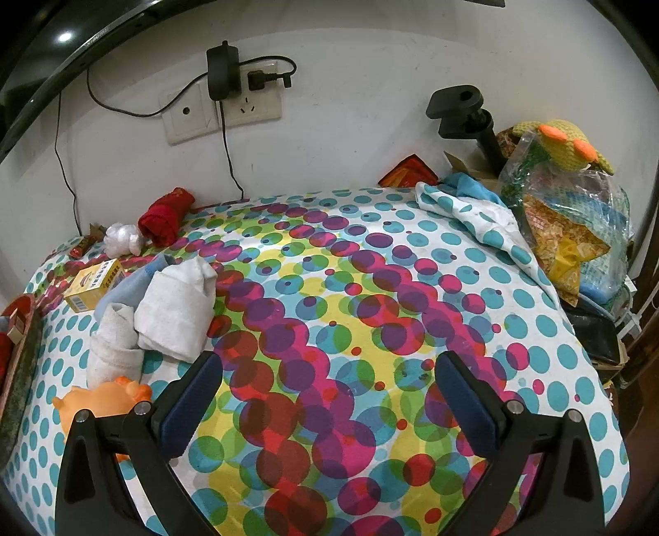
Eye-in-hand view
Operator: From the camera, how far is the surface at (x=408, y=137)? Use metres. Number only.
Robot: 0.310
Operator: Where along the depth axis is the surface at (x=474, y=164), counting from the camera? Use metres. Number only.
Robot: 0.337
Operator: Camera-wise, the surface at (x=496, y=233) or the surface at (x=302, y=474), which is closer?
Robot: surface at (x=302, y=474)
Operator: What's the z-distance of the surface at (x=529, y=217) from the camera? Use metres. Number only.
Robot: 0.203
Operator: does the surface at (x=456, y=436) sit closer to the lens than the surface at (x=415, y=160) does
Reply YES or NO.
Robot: YES.
